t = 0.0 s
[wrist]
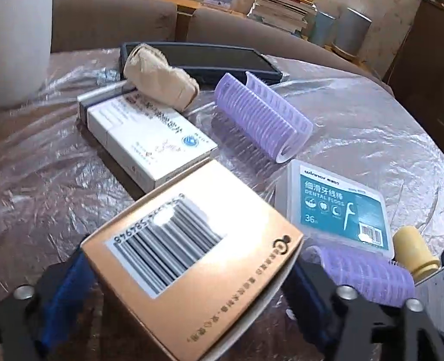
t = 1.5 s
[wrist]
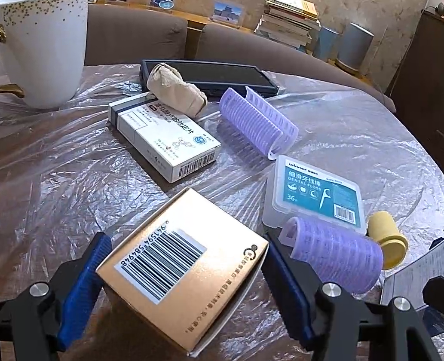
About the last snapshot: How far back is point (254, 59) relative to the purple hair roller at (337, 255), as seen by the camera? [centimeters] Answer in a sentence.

My estimate is 86.3 cm.

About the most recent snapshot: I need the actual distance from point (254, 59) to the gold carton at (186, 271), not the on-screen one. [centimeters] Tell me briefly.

Roughly 106.4 cm in a straight line.

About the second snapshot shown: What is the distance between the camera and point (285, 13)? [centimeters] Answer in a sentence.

I'd estimate 96.2 cm.

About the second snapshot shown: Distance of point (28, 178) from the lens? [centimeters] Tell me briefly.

15.4 cm, roughly.

